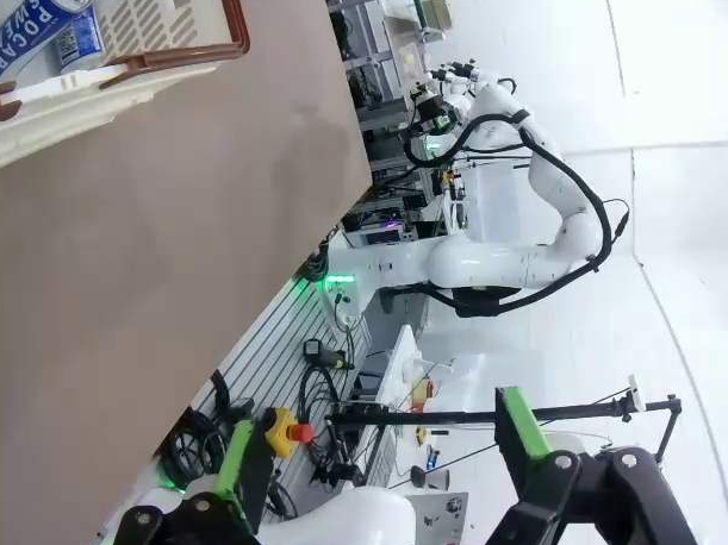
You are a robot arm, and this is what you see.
Give me the range from the camera to pixel x=167, y=542.
[1] 0.25 metres [2] 0.17 metres [3] 0.12 metres [4] 0.08 metres
4
What's the z-distance of pixel x=255, y=102 from the camera?
[1] 0.28 metres [2] 0.59 metres
2
What distance is pixel x=622, y=162 from the camera at?
[1] 4.67 metres [2] 2.98 metres
2
Pixel x=136, y=448 — depth?
[1] 0.84 metres [2] 0.39 metres [3] 0.18 metres [4] 1.83 metres
2
Give me the depth of pixel x=607, y=177.
[1] 6.33 metres [2] 3.08 metres
2
How far from pixel x=167, y=542 is pixel x=642, y=190?
[1] 1.76 metres [2] 0.81 metres [3] 3.81 metres
3
Need to know the nearer one: pixel x=653, y=11 or pixel x=642, y=190.
[1] pixel x=653, y=11 [2] pixel x=642, y=190
1
